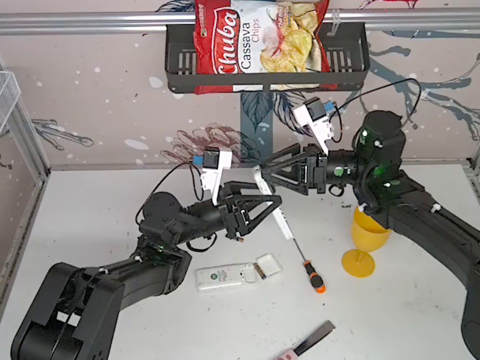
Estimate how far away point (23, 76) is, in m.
1.069
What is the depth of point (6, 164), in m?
1.123
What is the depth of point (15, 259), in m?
1.118
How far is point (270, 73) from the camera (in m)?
0.904
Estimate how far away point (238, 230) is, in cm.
74.8
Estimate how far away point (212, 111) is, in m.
1.159
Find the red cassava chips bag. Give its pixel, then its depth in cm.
(241, 46), 88.8 cm
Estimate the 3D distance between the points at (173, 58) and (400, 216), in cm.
56.9
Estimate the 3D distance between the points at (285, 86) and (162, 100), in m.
0.353
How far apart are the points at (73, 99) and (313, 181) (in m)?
0.690
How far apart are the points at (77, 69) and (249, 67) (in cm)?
43.3
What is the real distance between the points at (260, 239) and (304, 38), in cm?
45.5
